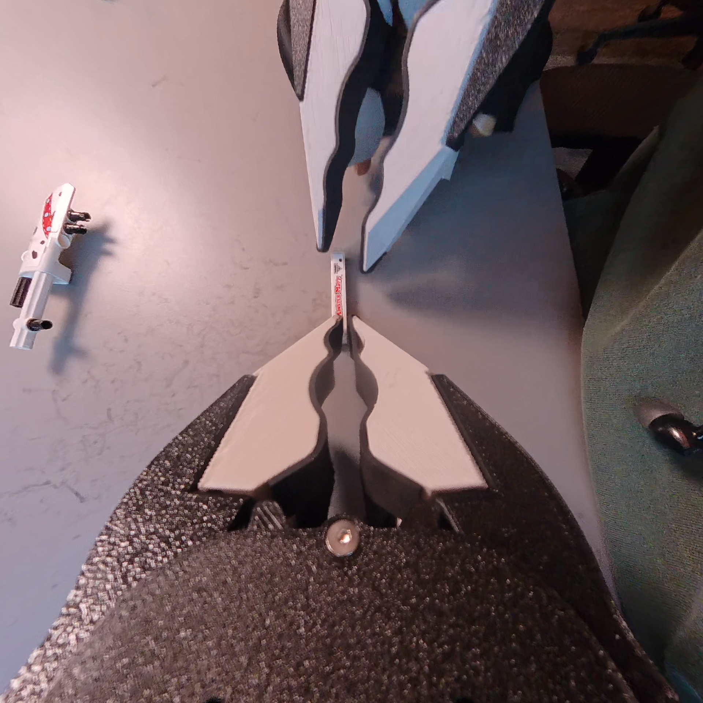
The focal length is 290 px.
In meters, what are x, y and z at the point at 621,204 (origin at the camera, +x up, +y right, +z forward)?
(0.088, 0.161, 0.176)

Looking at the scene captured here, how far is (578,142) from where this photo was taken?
29.5cm

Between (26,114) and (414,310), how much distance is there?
0.933 ft

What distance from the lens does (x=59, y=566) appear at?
0.440 feet

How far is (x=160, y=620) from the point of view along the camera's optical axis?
43 mm

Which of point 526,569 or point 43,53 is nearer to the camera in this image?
point 526,569

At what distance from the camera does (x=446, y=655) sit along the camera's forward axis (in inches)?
1.57

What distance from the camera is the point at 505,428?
155 mm

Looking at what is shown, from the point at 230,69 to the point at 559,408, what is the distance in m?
0.31

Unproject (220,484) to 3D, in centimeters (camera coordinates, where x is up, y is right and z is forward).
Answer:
(-2.9, -2.9, 6.5)

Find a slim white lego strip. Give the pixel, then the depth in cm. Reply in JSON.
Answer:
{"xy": [338, 283], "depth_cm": 16.6}

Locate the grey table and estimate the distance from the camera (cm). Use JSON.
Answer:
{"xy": [159, 114], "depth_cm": 19.8}

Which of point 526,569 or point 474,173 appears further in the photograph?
point 474,173

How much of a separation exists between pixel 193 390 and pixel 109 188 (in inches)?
5.58

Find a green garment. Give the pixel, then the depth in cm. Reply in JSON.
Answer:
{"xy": [646, 380], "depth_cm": 12.7}

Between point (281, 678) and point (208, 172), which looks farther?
point (208, 172)

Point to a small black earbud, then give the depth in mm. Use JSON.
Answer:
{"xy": [673, 437], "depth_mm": 115}

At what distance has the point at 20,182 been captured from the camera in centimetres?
18.2

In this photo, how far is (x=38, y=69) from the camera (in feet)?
0.67

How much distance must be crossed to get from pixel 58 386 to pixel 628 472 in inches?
11.03

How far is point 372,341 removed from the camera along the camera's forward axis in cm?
11.6
